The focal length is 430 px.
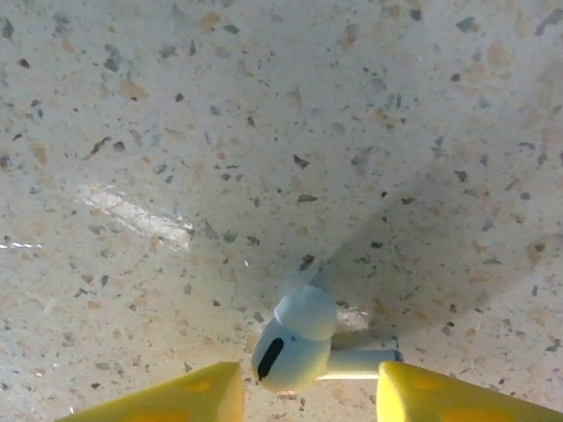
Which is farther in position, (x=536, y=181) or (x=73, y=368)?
(x=73, y=368)

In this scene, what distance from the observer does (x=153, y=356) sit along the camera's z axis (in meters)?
0.10

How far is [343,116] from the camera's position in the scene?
0.08m

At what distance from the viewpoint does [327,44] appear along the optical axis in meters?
0.08

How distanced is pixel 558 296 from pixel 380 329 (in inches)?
1.51

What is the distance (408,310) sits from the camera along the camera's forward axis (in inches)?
3.66

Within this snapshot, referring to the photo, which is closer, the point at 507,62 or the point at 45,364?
the point at 507,62

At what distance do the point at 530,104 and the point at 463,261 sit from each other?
0.108 ft

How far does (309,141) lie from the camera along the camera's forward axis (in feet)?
0.27

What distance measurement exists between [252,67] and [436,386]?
0.217 feet

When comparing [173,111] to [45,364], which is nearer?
[173,111]

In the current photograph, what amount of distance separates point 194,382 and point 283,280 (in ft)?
0.09

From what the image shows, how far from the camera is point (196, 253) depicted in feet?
0.31

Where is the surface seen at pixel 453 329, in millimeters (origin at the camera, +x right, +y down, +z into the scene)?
(38, 27, 93)

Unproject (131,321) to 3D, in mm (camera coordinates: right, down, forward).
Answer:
(-35, 26, 102)

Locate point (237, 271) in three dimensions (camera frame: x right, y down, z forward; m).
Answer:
(-0.010, 0.013, 0.094)

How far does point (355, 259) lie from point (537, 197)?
3.8 centimetres

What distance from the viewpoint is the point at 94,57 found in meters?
0.08

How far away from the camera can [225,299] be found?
0.10 m

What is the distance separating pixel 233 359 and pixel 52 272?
0.05 metres

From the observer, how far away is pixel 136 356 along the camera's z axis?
0.11 meters
